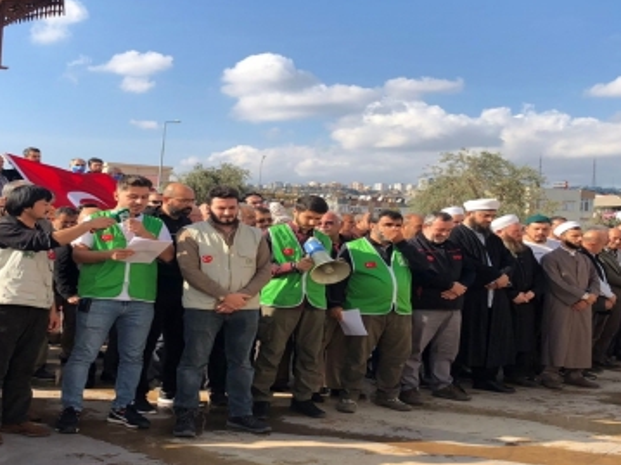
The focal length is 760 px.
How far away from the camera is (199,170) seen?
53.9 meters

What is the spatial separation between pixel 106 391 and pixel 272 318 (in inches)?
73.4

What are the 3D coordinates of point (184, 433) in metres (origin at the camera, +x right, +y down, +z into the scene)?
(-0.91, 1.46, 5.43)

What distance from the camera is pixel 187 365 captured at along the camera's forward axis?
18.7 feet

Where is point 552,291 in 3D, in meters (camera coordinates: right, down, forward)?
(2.67, 0.66, 8.87)

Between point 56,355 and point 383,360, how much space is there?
4.06 meters

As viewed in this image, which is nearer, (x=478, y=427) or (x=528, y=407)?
(x=478, y=427)

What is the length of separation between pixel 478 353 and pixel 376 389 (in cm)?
140

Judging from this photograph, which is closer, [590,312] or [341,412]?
[341,412]

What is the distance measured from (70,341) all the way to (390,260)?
327 centimetres

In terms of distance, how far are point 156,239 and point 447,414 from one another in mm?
3101

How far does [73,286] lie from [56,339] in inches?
92.7

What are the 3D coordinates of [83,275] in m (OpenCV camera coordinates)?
(-1.71, 0.33, 5.58)

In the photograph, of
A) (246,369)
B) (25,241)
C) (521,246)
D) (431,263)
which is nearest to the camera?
(25,241)

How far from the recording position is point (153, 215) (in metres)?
6.23

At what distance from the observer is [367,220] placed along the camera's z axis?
842 cm

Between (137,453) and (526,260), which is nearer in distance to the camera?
(137,453)

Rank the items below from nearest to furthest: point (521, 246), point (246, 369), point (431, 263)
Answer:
point (246, 369) → point (431, 263) → point (521, 246)

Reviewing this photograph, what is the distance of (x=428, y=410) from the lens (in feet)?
23.1

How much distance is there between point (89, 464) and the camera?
15.2ft

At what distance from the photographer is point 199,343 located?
5735 mm

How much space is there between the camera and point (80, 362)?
5.48m

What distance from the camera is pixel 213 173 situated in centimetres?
5345
